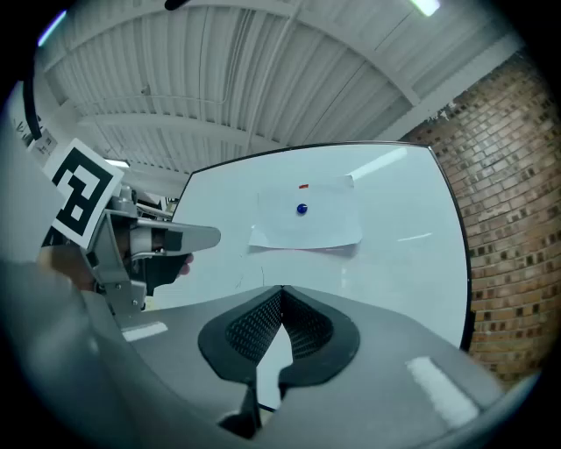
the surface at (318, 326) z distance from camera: 64 millimeters.
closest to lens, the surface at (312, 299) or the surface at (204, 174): The surface at (312, 299).
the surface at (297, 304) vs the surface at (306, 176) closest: The surface at (297, 304).
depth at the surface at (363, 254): 269 millimeters.
